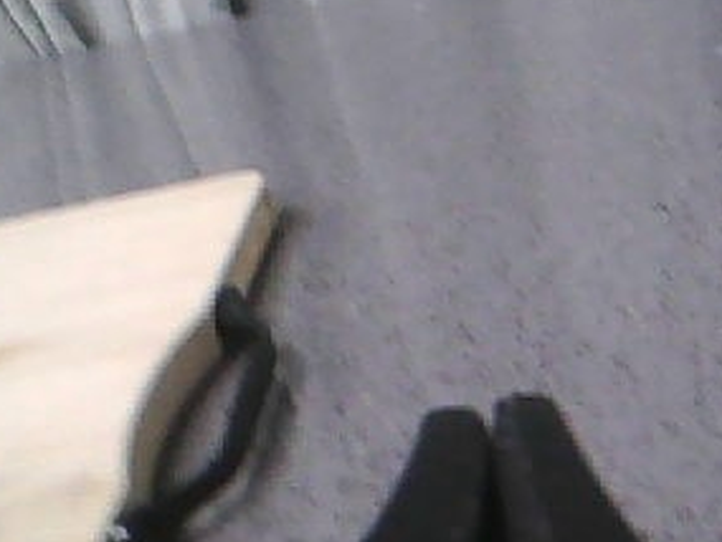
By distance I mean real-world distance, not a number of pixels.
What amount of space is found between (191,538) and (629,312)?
0.402ft

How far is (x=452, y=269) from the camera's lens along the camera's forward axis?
1.230 feet

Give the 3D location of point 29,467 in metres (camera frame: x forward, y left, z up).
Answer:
(0.307, 0.076, -0.045)

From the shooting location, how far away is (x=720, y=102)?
437 mm

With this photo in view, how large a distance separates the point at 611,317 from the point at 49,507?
0.472ft

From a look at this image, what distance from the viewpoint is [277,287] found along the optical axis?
398 millimetres

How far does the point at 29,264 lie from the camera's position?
423mm

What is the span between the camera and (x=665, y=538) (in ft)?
0.811

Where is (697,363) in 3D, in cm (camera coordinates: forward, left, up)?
(29.6, -8.1, -2.3)

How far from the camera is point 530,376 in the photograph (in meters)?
0.311

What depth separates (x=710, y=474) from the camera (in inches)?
10.22

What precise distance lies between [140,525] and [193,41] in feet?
1.569

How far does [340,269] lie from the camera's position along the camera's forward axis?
15.61 inches

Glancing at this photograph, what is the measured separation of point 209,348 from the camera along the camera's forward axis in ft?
1.169

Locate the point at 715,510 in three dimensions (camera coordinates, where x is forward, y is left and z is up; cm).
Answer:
(25.0, -7.2, -4.8)

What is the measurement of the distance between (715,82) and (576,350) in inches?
7.29
